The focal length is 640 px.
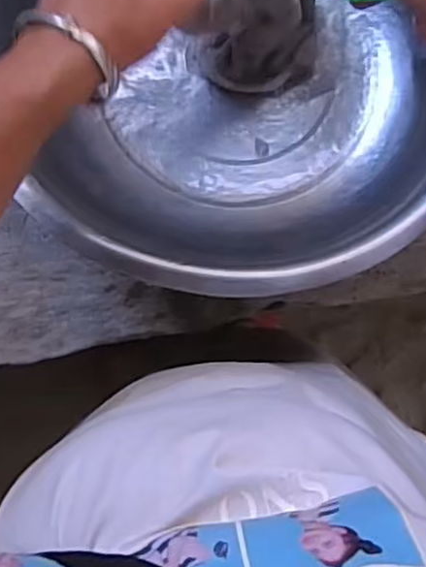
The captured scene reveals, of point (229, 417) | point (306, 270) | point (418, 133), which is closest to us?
point (229, 417)

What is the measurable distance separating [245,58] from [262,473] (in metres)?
0.33

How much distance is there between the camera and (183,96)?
1.672ft

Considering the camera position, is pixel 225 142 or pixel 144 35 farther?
pixel 225 142

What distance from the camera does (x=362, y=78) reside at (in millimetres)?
499

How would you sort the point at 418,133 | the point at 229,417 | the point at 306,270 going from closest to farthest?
the point at 229,417
the point at 306,270
the point at 418,133

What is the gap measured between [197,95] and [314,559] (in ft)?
1.25

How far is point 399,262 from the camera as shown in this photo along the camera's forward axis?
504mm

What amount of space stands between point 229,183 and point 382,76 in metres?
0.15

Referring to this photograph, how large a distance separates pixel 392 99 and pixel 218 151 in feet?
0.48

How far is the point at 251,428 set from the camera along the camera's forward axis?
0.30m

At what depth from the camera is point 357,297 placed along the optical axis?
1.657 ft

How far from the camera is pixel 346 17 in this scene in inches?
19.83

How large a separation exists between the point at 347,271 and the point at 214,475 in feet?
0.55

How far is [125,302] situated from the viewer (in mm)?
512

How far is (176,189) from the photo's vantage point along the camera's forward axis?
502mm

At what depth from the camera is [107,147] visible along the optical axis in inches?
19.53

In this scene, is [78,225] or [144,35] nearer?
[144,35]

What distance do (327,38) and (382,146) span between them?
4.11 inches

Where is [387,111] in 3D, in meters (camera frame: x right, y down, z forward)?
(0.140, -0.138, 0.490)

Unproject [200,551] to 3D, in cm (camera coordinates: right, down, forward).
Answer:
(-0.3, 9.7, 25.1)

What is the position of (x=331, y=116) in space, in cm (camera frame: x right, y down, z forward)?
(9.7, -13.7, 50.5)

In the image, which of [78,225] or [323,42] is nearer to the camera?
[78,225]
